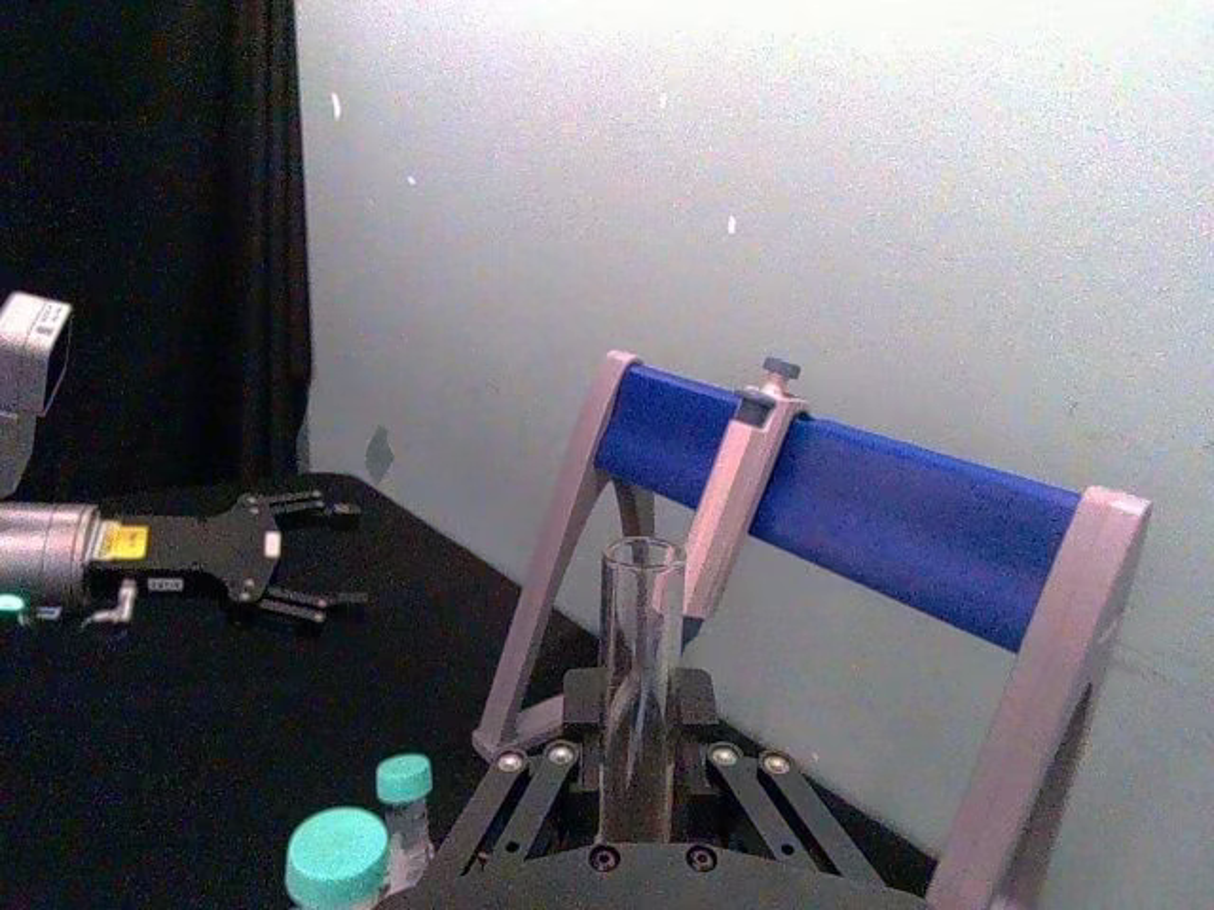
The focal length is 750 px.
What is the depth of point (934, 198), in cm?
41.9
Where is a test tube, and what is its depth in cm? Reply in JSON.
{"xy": [642, 728], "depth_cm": 14.2}
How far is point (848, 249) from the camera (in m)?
0.46
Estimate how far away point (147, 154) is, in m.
0.89
